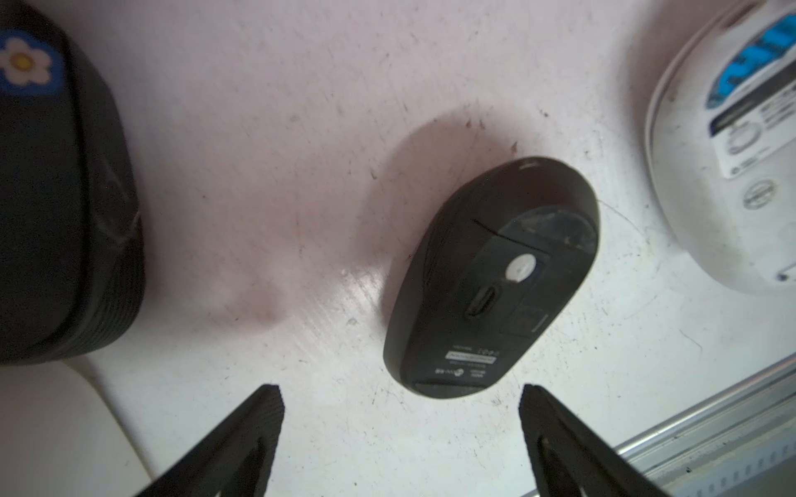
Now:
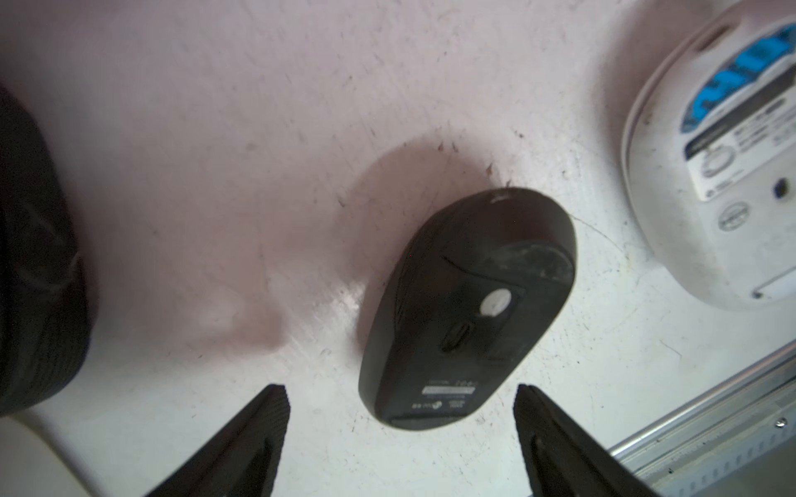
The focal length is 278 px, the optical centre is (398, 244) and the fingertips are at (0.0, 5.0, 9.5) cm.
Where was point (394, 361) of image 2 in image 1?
[421, 324]
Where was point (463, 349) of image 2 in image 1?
[487, 315]
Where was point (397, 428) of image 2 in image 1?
[419, 394]
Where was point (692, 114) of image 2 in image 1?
[718, 90]
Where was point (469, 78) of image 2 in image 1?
[497, 57]
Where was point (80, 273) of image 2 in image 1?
[139, 229]
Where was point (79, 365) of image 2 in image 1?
[134, 316]
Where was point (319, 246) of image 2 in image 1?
[350, 217]
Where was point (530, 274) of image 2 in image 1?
[555, 241]
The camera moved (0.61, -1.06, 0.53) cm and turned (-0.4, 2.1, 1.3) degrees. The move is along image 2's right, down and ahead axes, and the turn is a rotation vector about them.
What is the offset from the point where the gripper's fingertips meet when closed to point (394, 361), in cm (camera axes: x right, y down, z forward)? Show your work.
In image 1: (421, 324)
Lens distortion: small
Corrected for the turn = (421, 324) rotated by (0.4, -2.1, -1.3) degrees = (413, 321)
Disparity in y = 321 - 361 = -40 px
Pixels from centre = 321 - 244 = 77 px
Depth = (focal length · move down - pixels from centre · move ahead) / disparity = (278 · (-1.06) - 77 · 0.53) / (-40) = (-294.68 - 40.81) / (-40) = -335.49 / (-40) = 8.4 cm
Right of the camera ≈ -0.1 cm
Down from the camera ≈ 3.3 cm
From the fingertips = (right, down, depth) - fingertips = (-0.1, 3.3, 8.4) - (0.0, 5.0, 9.5) = (-0.1, -1.7, -1.1) cm
Between the fingers? no
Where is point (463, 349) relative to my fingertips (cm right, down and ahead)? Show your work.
In image 1: (487, 315)
Lens distortion: small
Corrected for the turn = (487, 315) rotated by (0.4, -2.1, -1.3) degrees = (477, 310)
Disparity in y = 310 - 349 = -39 px
Pixels from centre = 310 - 244 = 66 px
Depth = (focal length · move down - pixels from centre · move ahead) / disparity = (278 · (-1.06) - 66 · 0.53) / (-39) = (-294.68 - 34.98) / (-39) = -329.66 / (-39) = 8.5 cm
Right of the camera ≈ 1.9 cm
Down from the camera ≈ 3.0 cm
From the fingertips = (right, down, depth) - fingertips = (1.9, 3.0, 8.5) - (0.0, 5.0, 9.5) = (1.9, -2.0, -1.0) cm
Between the fingers? no
